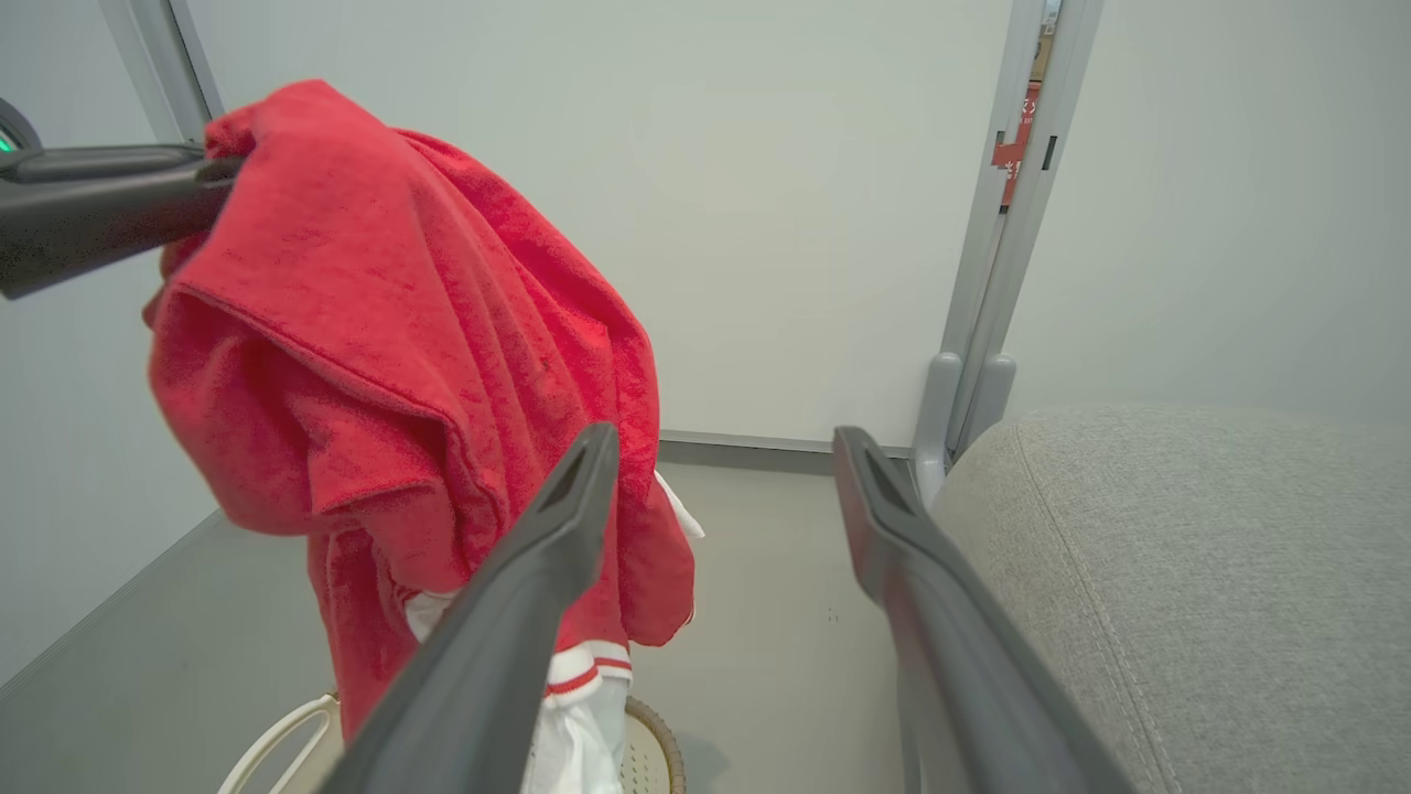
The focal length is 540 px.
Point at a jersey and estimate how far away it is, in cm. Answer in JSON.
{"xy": [386, 332], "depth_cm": 13.7}
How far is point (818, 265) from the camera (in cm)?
67.7
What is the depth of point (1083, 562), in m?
0.291
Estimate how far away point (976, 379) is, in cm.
71.2
